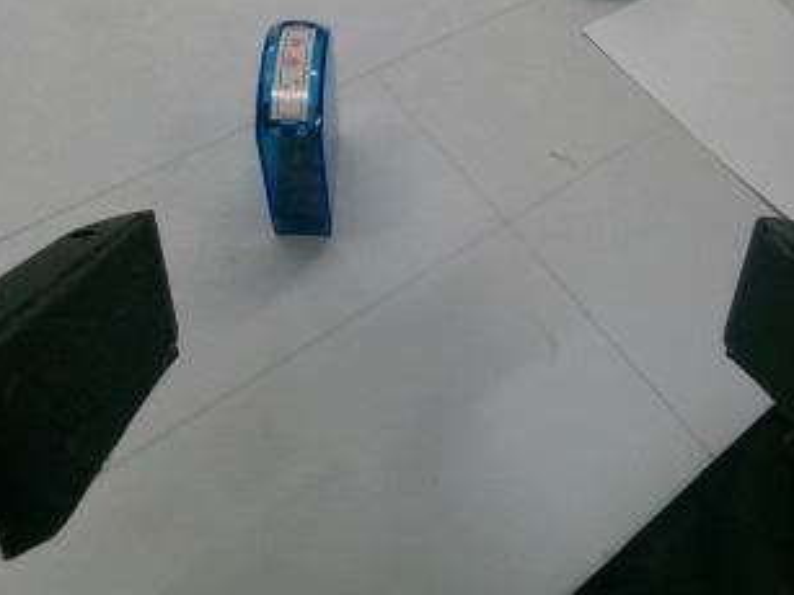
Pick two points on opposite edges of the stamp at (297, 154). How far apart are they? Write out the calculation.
Real size: about 6.8 cm
Endpoints: (297, 21), (297, 234)
Apparent size = 234 - 21 = 213 px
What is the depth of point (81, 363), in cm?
6.9
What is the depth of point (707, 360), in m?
0.196
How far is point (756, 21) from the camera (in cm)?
27.9
